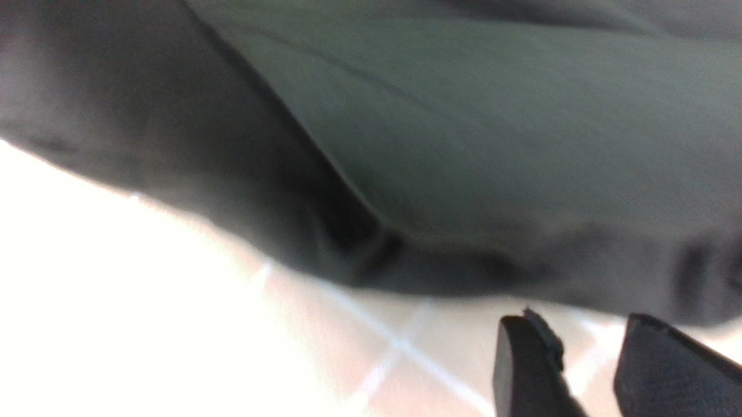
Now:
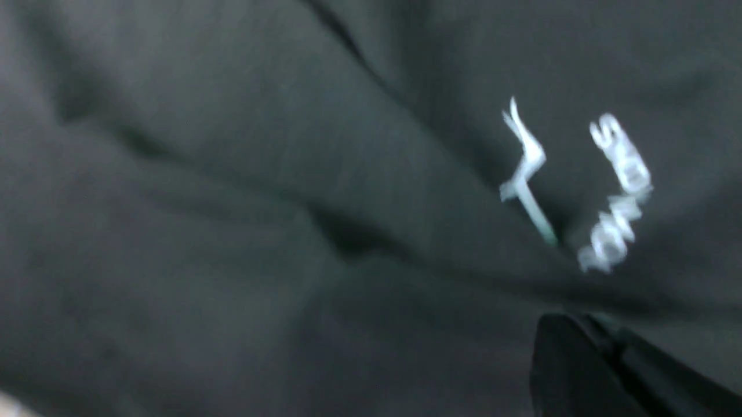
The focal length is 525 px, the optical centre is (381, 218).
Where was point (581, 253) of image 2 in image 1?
out of view
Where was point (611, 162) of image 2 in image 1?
out of view
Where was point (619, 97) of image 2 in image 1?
out of view
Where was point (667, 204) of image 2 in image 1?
out of view
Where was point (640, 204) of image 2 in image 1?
out of view
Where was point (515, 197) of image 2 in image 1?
out of view
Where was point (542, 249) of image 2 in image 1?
out of view
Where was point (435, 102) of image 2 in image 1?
out of view
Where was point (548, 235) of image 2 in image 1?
out of view
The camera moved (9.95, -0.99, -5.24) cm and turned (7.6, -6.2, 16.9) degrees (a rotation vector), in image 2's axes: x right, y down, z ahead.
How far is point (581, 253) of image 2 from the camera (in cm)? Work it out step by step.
Same point in image 1: out of view, so can't triangulate
Estimated depth ≈ 17.9 cm
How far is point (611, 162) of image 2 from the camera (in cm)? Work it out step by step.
Same point in image 1: out of view, so can't triangulate
Estimated depth ≈ 17.6 cm
